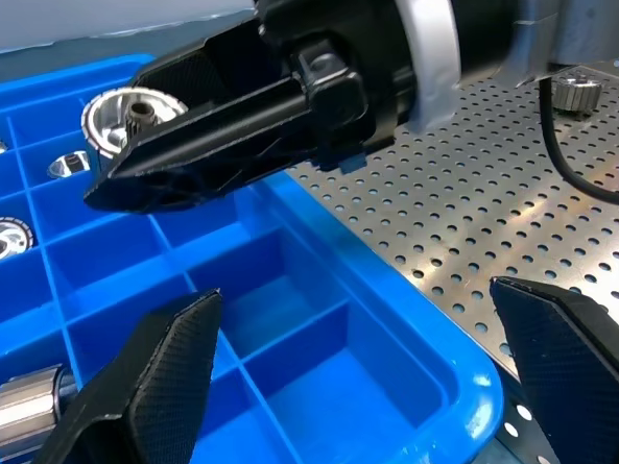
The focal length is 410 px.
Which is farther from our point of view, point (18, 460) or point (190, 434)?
point (18, 460)

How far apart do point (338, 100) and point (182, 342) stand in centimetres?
7.0

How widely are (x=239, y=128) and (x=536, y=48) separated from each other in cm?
8.6

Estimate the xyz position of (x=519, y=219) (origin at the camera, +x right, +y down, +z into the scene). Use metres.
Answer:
(0.136, -0.008, 0.261)

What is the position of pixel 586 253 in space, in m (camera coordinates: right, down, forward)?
(0.166, 0.013, 0.239)

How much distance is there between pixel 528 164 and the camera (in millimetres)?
305

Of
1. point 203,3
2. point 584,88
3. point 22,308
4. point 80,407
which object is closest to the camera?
point 80,407

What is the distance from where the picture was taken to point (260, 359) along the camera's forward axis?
0.499ft

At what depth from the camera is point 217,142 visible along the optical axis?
11.0 centimetres

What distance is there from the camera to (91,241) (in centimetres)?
21.0

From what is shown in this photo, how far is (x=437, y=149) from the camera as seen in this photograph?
322 mm

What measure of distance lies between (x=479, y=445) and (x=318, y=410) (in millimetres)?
75

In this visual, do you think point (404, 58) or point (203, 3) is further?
point (203, 3)

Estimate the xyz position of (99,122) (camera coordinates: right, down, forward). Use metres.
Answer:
(-0.067, -0.035, 0.132)

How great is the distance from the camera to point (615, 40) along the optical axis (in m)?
0.108

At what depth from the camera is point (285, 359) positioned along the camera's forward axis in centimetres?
16.2

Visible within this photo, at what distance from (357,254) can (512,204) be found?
0.165m

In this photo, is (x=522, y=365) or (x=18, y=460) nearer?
(x=522, y=365)

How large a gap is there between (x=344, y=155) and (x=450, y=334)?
0.067 meters

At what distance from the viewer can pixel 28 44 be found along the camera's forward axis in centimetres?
52.6

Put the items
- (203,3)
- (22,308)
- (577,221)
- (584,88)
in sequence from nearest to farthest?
(22,308) → (577,221) → (584,88) → (203,3)

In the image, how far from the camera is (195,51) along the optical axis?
5.82 inches

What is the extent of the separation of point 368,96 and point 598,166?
27.8cm
